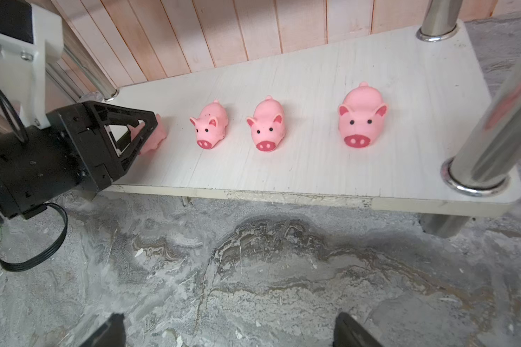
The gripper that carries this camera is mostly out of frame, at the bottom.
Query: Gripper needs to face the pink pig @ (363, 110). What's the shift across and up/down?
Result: 0.099 m right, then 0.060 m up
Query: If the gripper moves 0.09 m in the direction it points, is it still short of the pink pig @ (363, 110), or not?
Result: yep
